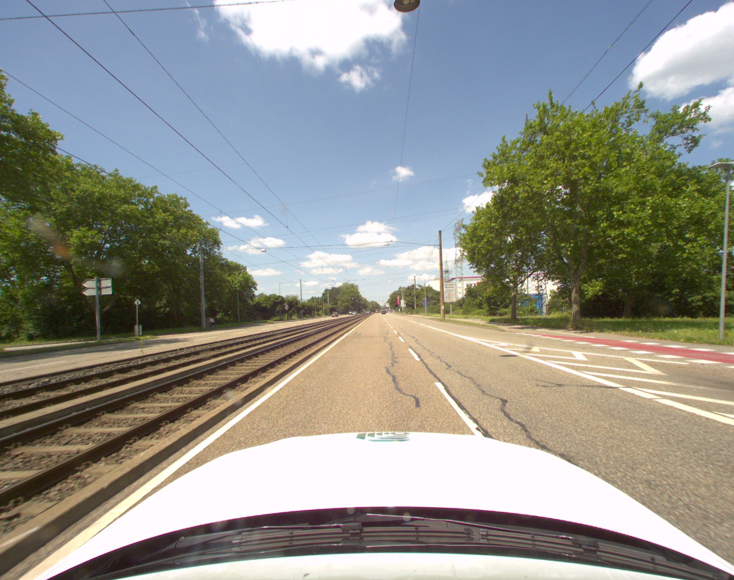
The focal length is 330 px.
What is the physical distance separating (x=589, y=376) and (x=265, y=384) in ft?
22.5

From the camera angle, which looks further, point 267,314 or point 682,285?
point 267,314

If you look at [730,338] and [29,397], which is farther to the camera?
[730,338]

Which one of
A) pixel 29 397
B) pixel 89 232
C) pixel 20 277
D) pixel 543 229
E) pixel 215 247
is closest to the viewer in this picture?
pixel 29 397

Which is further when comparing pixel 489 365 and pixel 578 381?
pixel 489 365

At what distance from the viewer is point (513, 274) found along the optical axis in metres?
29.2

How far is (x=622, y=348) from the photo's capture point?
1097 centimetres

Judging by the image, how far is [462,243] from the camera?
30629 millimetres

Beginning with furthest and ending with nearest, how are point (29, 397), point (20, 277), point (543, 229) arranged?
point (20, 277) > point (543, 229) > point (29, 397)

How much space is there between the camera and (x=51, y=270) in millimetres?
30371

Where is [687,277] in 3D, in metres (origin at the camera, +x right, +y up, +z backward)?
(30.34, 1.09, -29.72)

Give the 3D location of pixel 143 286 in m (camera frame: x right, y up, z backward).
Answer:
(-26.19, 0.29, -39.40)

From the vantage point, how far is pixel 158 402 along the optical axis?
641cm

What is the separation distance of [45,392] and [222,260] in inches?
1727

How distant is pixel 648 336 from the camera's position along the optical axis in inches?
548

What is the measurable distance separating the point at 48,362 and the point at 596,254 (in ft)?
101

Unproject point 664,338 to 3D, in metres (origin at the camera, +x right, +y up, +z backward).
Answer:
(12.57, -2.02, -13.15)

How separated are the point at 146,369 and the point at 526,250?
1113 inches

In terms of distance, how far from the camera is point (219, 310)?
59.4 m

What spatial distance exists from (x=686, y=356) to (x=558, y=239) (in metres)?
18.6

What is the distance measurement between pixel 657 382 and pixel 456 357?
495 cm

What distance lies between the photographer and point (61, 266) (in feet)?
108

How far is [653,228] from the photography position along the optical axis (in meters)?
16.9
